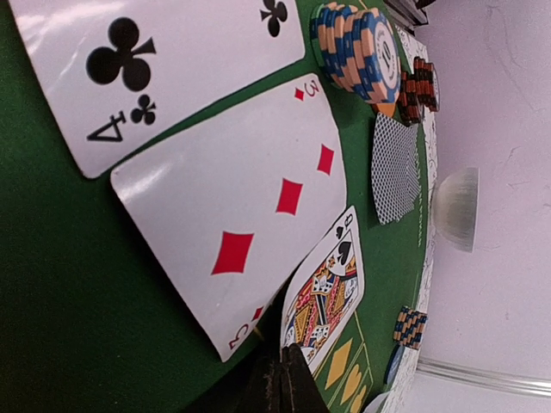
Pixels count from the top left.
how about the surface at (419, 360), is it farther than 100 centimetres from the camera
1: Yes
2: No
2: No
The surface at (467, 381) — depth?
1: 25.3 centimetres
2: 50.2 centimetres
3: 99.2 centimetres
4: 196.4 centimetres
2: 50.2 centimetres
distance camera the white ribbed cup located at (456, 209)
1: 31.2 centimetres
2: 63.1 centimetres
1: 31.2 centimetres
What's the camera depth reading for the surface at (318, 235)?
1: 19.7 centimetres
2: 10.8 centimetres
2: 10.8 centimetres
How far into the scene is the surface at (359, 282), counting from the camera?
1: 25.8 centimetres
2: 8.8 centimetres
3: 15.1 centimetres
3: 15.1 centimetres
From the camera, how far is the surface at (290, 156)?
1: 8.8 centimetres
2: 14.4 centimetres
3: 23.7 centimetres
1: 8.8 centimetres
